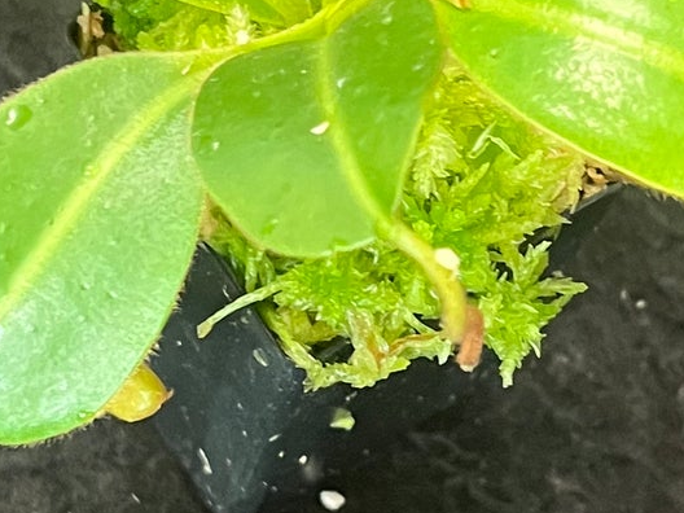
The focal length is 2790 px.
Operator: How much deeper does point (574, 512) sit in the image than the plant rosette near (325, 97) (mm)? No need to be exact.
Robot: The gap is 145 mm.
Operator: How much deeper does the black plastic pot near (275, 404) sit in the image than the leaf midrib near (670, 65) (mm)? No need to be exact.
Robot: The gap is 69 mm.
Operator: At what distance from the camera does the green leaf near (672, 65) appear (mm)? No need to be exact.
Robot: 354 mm or so.
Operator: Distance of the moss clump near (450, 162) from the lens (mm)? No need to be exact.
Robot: 389 mm from the camera.
